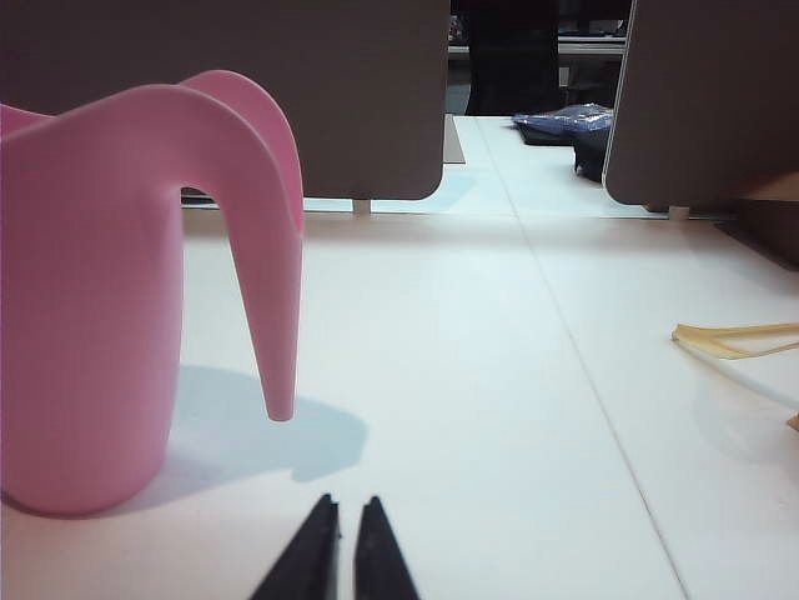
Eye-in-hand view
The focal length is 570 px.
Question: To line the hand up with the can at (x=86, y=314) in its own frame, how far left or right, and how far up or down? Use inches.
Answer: 5.2 in to the left, then 2.0 in down

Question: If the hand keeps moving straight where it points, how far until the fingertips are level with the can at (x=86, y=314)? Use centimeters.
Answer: approx. 14.0 cm

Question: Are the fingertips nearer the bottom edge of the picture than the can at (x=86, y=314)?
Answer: yes

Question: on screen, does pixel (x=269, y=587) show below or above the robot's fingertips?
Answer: below

